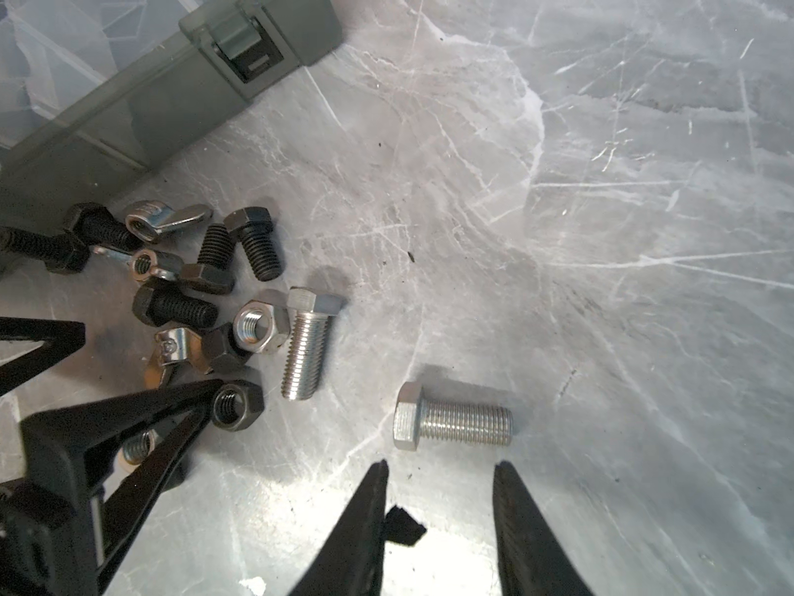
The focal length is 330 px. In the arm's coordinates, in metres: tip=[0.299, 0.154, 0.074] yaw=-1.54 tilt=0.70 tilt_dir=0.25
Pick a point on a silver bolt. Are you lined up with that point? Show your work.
Silver bolt: at (473, 423)
Going straight down, the gripper lands at: (457, 443)
Offset right in the picture ≈ 0.007 m
Offset up in the picture ≈ 0.008 m
Picture right, in the arm's axes = (cos(yaw), sin(yaw)) = (cos(-1.54), sin(-1.54)) = (0.031, -1.000)
Picture up, in the arm's axes = (-sin(yaw), cos(yaw)) = (1.000, 0.031)
Move = offset right × picture right + offset up × picture up = 0.007 × (0.031, -1.000) + 0.008 × (1.000, 0.031) = (0.008, -0.007) m
Target = tip + move = (0.299, 0.154) + (0.008, -0.007) = (0.307, 0.147) m
Length of the move = √(0.008² + (-0.007)²) = 0.011 m
Lined up (within 0.02 m)? 0.011 < 0.02, so yes
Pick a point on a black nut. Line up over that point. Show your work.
Black nut: at (238, 402)
Going straight down, the gripper lands at: (457, 443)
Offset right in the picture ≈ -0.111 m
Offset up in the picture ≈ 0.013 m
Picture right, in the arm's axes = (cos(yaw), sin(yaw)) = (cos(-1.54), sin(-1.54)) = (0.031, -1.000)
Picture up, in the arm's axes = (-sin(yaw), cos(yaw)) = (1.000, 0.031)
Move = offset right × picture right + offset up × picture up = -0.111 × (0.031, -1.000) + 0.013 × (1.000, 0.031) = (0.010, 0.111) m
Target = tip + move = (0.299, 0.154) + (0.010, 0.111) = (0.309, 0.265) m
Length of the move = √(0.010² + 0.111²) = 0.111 m
Already lined up (within 0.02 m)? 0.111 ≥ 0.02, so no
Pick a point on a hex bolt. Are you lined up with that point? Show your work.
Hex bolt: at (248, 224)
Going straight down, the gripper lands at: (457, 443)
Offset right in the picture ≈ -0.106 m
Offset up in the picture ≈ 0.096 m
Picture right, in the arm's axes = (cos(yaw), sin(yaw)) = (cos(-1.54), sin(-1.54)) = (0.031, -1.000)
Picture up, in the arm's axes = (-sin(yaw), cos(yaw)) = (1.000, 0.031)
Move = offset right × picture right + offset up × picture up = -0.106 × (0.031, -1.000) + 0.096 × (1.000, 0.031) = (0.093, 0.109) m
Target = tip + move = (0.299, 0.154) + (0.093, 0.109) = (0.392, 0.263) m
Length of the move = √(0.093² + 0.109²) = 0.143 m
Lined up (within 0.02 m)? 0.143 ≥ 0.02, so no
